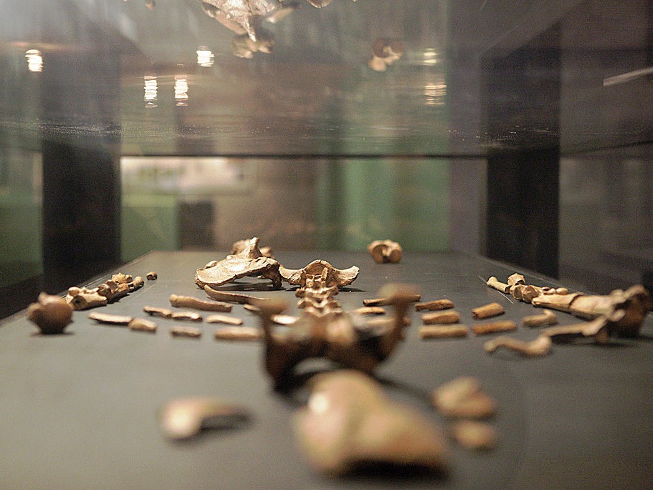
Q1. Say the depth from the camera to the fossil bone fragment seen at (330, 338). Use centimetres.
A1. 57.7

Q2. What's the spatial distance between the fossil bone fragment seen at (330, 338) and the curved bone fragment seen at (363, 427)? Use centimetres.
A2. 11.3

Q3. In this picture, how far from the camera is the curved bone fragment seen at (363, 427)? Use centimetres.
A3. 47.0

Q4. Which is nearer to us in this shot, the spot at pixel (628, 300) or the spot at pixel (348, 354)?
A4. spot at pixel (348, 354)

